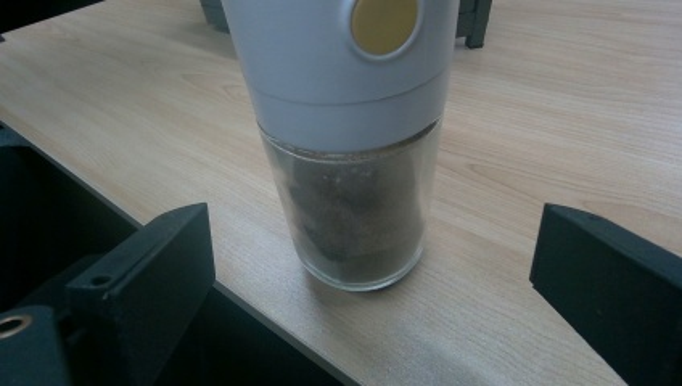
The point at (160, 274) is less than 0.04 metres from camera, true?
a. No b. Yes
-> a
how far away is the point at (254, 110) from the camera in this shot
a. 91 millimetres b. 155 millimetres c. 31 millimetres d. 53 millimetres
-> a
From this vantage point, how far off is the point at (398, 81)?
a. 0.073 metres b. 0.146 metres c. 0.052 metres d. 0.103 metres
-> a
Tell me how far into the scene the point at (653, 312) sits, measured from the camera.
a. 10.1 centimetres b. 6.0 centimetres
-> b
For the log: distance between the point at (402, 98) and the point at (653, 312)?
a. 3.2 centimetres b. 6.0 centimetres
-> b
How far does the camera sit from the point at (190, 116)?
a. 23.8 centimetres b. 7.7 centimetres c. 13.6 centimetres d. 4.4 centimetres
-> a
